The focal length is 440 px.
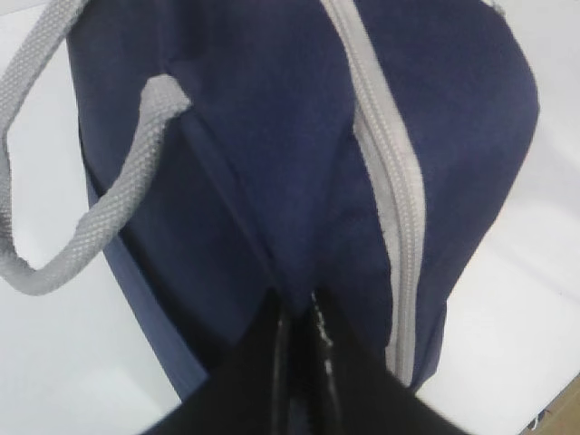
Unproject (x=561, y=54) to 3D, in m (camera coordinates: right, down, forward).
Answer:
(0.326, -0.178, 0.540)

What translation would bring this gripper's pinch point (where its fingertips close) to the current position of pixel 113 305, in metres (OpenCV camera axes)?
(-0.128, 0.042, 0.199)

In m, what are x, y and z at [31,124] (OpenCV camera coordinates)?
(-0.231, -0.070, 0.401)

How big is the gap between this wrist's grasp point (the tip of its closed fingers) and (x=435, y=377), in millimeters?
236

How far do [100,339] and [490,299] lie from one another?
29.1cm

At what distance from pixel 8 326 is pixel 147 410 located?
0.367 ft

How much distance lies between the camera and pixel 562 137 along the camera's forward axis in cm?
46.1

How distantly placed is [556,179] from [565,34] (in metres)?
0.251

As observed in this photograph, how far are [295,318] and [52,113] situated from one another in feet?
1.285

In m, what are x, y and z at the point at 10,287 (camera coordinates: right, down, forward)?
(-0.197, 0.060, 0.318)

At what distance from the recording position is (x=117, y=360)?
29.9 cm

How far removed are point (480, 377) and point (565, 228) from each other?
0.550ft

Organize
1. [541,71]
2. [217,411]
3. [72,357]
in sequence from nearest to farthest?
1. [217,411]
2. [72,357]
3. [541,71]

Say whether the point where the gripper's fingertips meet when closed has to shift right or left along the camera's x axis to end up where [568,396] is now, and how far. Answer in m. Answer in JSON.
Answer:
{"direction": "right", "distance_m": 0.197}

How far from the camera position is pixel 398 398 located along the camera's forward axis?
0.070 meters

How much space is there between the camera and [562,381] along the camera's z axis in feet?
1.061

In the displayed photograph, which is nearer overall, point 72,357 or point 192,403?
point 192,403

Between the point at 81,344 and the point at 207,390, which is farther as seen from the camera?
the point at 81,344

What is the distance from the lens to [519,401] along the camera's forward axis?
12.30 inches

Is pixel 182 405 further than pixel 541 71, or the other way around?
pixel 541 71

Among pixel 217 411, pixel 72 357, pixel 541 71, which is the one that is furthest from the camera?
pixel 541 71

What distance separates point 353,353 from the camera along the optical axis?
8.4 centimetres

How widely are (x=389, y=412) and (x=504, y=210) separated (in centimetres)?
38.0

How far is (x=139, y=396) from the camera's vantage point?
28.9 cm

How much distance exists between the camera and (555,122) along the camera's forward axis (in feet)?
1.547

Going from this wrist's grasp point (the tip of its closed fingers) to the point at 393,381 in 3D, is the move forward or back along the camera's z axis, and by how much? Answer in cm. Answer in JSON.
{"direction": "back", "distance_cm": 4.5}

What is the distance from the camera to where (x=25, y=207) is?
35.5cm
